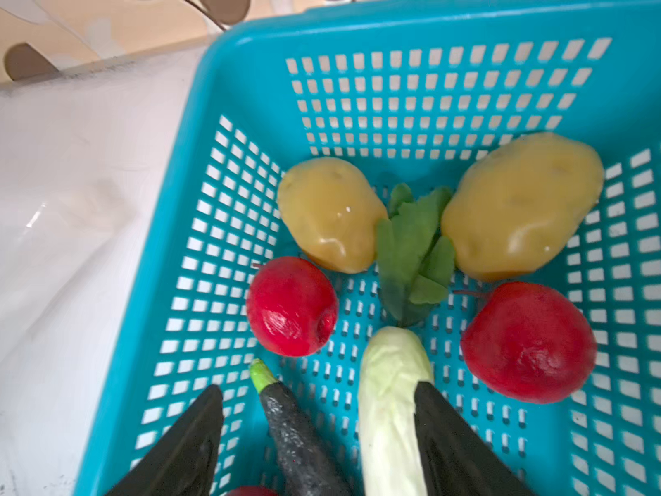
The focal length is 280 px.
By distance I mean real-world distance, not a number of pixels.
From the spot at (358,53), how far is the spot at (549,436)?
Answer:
My estimate is 24.1 centimeters.
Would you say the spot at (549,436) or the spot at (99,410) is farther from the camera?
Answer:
That's the spot at (549,436).
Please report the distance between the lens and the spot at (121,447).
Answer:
It's about 13.2 centimeters away.
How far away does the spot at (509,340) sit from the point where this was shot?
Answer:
14.4 centimeters or so.
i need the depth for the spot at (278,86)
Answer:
It's about 18.4 centimeters away.
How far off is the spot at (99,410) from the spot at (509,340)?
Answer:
roughly 20.2 centimeters
